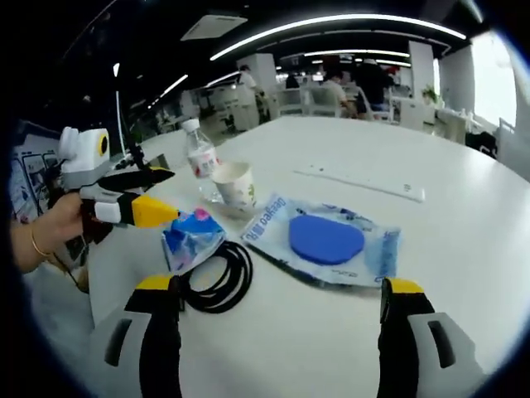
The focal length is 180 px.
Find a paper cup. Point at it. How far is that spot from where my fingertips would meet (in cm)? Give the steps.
Where the fingertips would meet: pixel (290, 273), depth ≈ 12.8 cm
Paper cup: pixel (238, 199), depth ≈ 27.4 cm
Ahead = object depth - fingertip depth = 27.4 - 12.8 = 14.6 cm
Right of the fingertips ≈ -7.1 cm
Down from the fingertips ≈ -5.9 cm
Total distance = sqrt(ahead^2 + right^2 + down^2) = sqrt(14.6^2 + (-7.1)^2 + (-5.9)^2) = 17.3 cm
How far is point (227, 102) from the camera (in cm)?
452.6
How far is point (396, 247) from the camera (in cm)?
16.9
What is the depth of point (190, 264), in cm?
20.3
